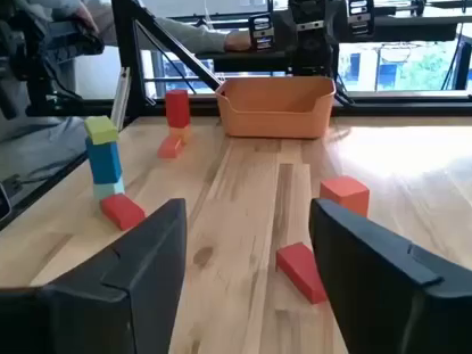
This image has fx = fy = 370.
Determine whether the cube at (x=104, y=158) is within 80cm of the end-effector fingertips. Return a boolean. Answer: True
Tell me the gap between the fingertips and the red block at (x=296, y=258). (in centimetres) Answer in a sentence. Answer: From the fingertips, the distance to the red block at (x=296, y=258) comes to 25.0cm.
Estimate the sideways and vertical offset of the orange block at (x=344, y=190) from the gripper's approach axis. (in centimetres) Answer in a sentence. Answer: The sideways and vertical offset from the gripper's axis to the orange block at (x=344, y=190) is 9.4cm right and 8.5cm down.
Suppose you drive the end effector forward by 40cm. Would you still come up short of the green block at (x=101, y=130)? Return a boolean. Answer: False
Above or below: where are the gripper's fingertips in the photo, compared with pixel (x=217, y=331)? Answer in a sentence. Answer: The gripper's fingertips appear above pixel (x=217, y=331) in the photo.
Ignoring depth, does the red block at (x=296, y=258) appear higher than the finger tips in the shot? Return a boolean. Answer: False.
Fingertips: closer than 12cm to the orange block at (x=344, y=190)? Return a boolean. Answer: False
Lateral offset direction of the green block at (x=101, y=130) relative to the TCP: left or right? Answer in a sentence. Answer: To line up with the green block at (x=101, y=130), the gripper must shift left.
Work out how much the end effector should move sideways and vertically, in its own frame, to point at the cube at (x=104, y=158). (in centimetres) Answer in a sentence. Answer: The alignment correction needed for the cube at (x=104, y=158) in gripper coordinates is 15.0cm left and 11.1cm down.
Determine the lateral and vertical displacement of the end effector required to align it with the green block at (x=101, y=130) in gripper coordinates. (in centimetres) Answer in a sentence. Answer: The alignment correction needed for the green block at (x=101, y=130) in the tool frame is 14.5cm left and 7.1cm down.
